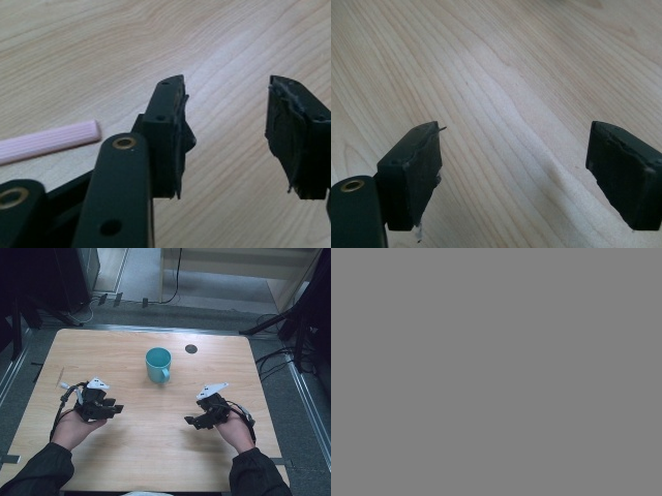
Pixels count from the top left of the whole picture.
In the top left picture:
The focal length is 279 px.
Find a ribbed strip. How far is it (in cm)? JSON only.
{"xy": [10, 147], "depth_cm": 15.4}
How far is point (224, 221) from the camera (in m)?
0.158
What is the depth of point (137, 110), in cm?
17.3
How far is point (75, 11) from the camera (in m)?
0.192
